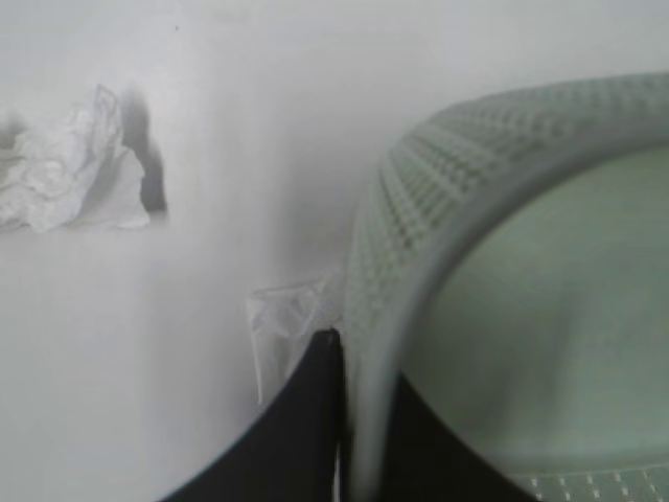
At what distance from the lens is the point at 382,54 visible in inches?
7.39

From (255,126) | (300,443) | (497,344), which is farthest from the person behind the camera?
(255,126)

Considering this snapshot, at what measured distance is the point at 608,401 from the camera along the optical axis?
17.6 cm

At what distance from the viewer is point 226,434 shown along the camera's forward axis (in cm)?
20.6

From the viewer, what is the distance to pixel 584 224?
0.511 feet

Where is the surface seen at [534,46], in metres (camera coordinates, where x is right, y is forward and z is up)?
(0.074, 0.194, 0.071)

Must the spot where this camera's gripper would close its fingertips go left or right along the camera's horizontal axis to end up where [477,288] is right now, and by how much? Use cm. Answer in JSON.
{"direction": "right", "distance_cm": 4.0}

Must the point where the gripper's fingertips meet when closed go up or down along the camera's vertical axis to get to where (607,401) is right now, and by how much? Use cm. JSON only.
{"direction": "down", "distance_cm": 2.4}

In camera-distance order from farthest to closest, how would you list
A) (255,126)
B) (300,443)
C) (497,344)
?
(255,126) > (497,344) > (300,443)

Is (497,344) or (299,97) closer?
(497,344)

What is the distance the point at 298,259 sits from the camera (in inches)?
7.76

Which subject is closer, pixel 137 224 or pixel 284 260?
pixel 137 224

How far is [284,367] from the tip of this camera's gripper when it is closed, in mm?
85

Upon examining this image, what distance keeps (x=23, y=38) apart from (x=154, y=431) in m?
0.149

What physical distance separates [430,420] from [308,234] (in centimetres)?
12.1

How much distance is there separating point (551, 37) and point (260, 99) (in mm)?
111

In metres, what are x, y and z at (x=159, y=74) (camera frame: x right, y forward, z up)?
(-0.061, 0.179, 0.055)

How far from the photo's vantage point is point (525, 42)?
0.636 ft

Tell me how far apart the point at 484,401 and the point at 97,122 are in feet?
0.485

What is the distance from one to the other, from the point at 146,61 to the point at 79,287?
84 millimetres

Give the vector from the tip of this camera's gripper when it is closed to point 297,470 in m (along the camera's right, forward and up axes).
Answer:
(-0.007, -0.053, 0.002)

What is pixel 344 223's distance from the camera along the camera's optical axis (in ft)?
0.647

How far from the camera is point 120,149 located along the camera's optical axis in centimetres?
15.9

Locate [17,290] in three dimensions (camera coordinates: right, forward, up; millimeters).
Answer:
(-114, 185, -20)

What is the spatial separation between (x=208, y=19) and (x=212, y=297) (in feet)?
0.327

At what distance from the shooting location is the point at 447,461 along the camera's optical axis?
70mm

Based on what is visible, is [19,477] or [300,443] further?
[19,477]
